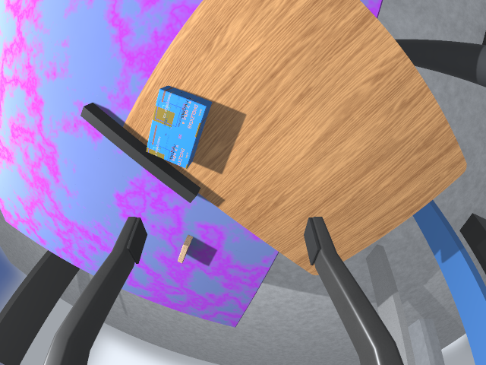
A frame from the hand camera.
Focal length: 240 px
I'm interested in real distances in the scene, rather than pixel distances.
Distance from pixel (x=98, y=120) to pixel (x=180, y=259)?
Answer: Around 0.262 metres
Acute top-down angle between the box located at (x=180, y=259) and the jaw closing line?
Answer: Around 68 degrees
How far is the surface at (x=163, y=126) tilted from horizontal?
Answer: Around 0 degrees
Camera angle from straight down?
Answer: Around 33 degrees
